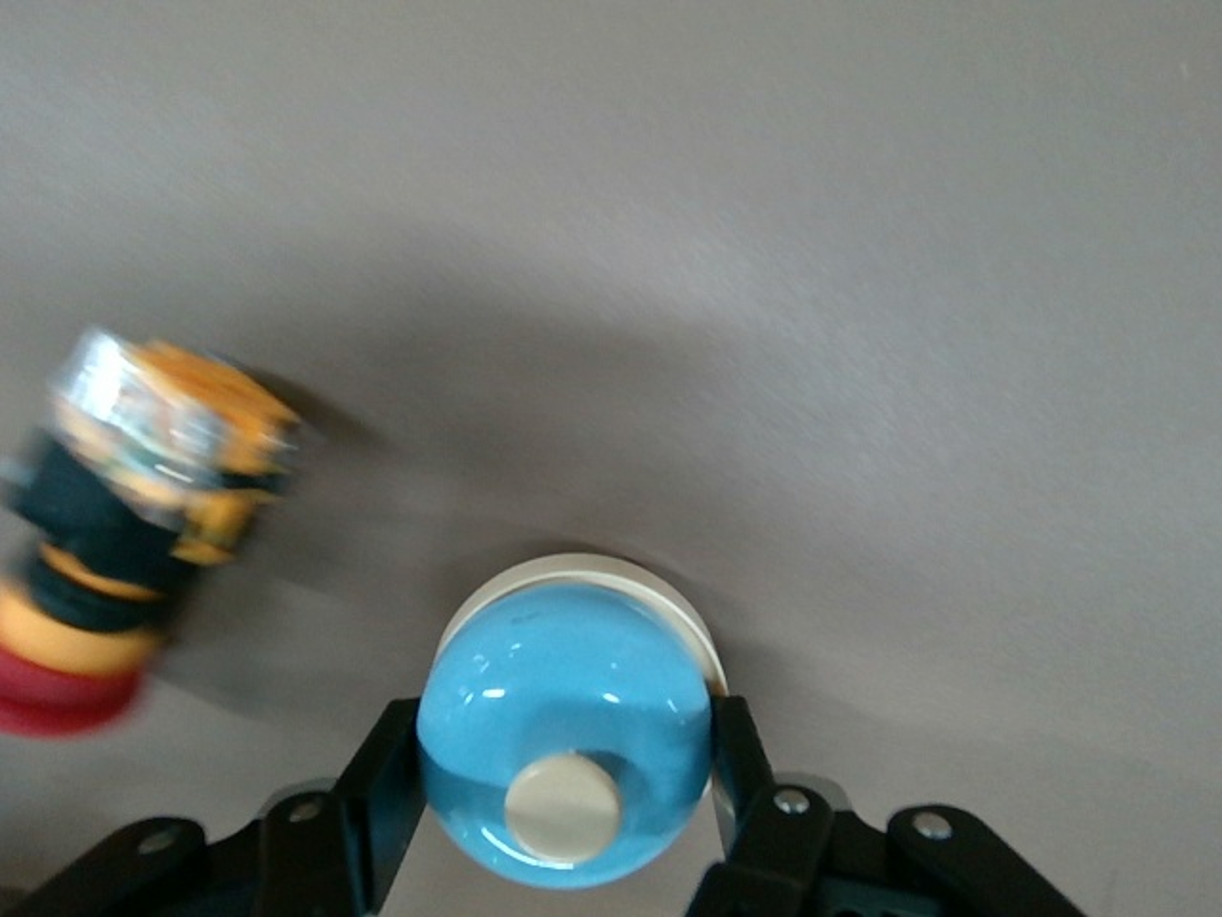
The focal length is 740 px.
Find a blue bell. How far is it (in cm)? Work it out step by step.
Pixel: (564, 747)
Endpoints: (421, 704), (711, 741)
Span in the image = sqrt((711 - 421)^2 + (741 - 704)^2) = 292 px
Actual span ≈ 5.3 cm
Distance from the camera = focal length * actual span / span in the image = 740 * 5.3 / 292 = 13.4 cm
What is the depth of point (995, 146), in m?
0.156
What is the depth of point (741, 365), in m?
0.163
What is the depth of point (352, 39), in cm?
15.4
